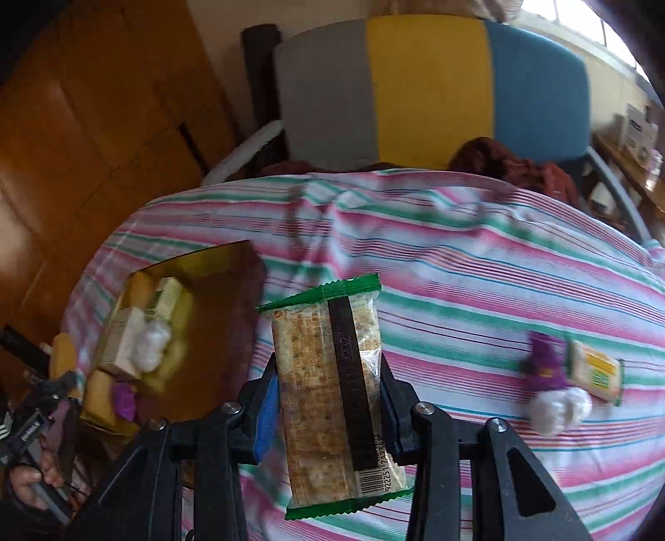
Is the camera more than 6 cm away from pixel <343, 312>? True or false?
true

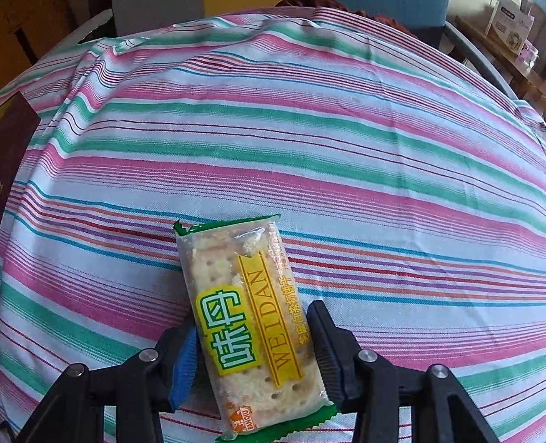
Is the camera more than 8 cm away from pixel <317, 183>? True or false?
true

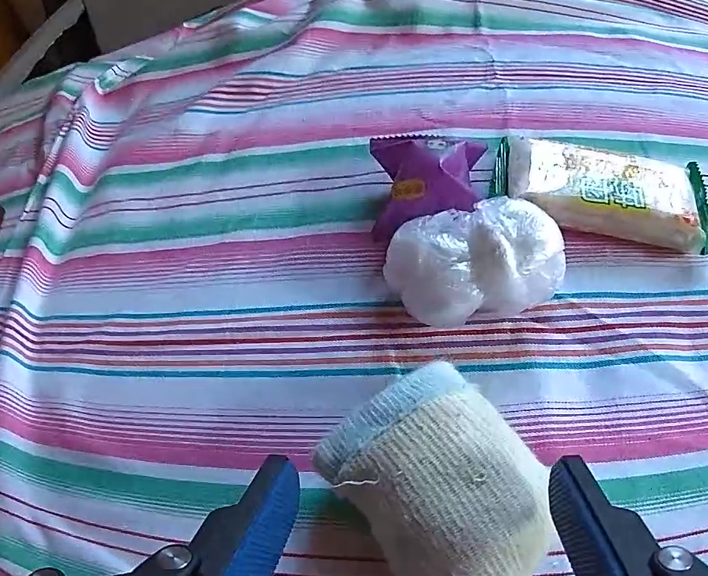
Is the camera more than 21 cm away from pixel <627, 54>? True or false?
true

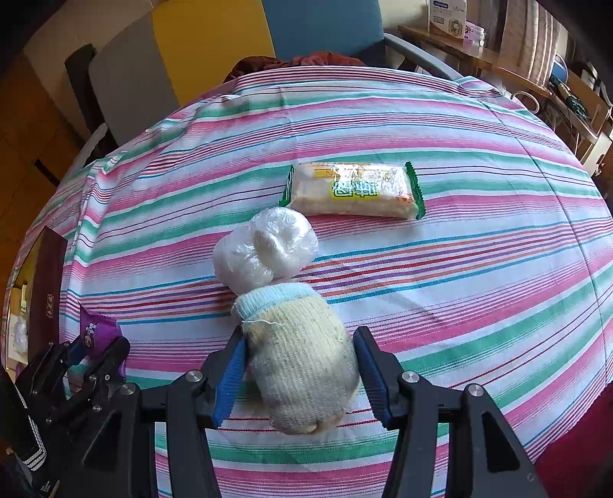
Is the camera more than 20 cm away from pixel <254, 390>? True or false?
false

